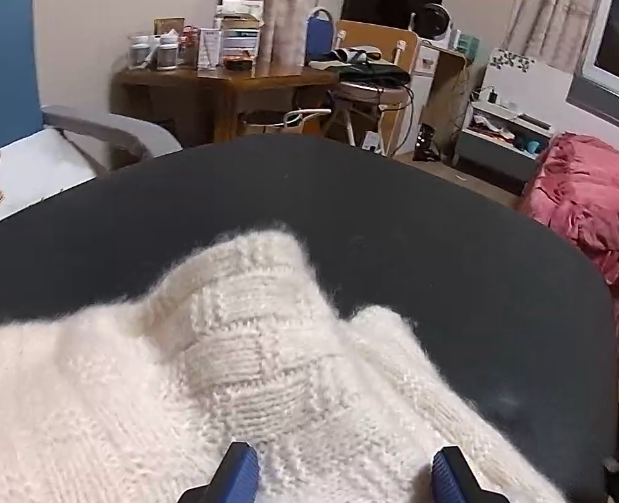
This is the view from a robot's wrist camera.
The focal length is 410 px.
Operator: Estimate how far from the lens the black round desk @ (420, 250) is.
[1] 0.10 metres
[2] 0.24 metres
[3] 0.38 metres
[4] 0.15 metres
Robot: [3] 0.38 metres
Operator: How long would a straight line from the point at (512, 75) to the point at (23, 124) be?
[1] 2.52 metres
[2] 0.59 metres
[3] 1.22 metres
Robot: [1] 2.52 metres
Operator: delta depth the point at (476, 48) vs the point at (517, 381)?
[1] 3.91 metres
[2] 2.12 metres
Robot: [2] 2.12 metres
